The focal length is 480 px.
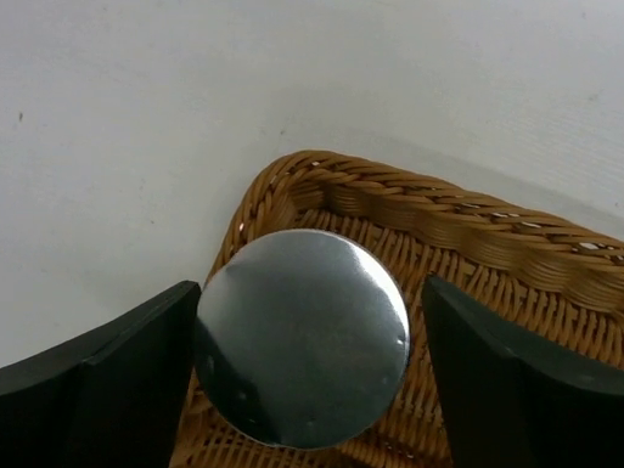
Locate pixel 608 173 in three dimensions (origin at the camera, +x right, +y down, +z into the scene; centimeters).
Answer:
(17.9, -3.7, 28.1)

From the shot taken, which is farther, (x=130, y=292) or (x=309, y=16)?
(x=309, y=16)

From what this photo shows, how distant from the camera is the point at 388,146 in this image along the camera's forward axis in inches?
11.65

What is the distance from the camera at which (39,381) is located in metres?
0.075

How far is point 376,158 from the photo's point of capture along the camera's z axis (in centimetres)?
29.5

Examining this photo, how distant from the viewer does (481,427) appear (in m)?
0.095

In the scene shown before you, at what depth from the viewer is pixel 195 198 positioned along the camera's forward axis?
11.82 inches

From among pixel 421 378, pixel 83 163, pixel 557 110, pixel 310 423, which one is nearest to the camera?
pixel 310 423

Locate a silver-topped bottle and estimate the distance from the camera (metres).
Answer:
(301, 340), 0.124 metres

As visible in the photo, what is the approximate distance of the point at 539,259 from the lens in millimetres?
233

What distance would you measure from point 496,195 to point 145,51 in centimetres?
24.9

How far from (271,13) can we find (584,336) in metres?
0.279

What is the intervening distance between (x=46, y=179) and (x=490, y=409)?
12.22 inches

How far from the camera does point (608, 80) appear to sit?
0.292 m

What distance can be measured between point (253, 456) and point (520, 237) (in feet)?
0.588

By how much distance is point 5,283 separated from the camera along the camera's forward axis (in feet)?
0.985

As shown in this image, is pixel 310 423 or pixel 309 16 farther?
pixel 309 16

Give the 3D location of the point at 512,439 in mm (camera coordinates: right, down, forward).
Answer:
(33, 34, 78)
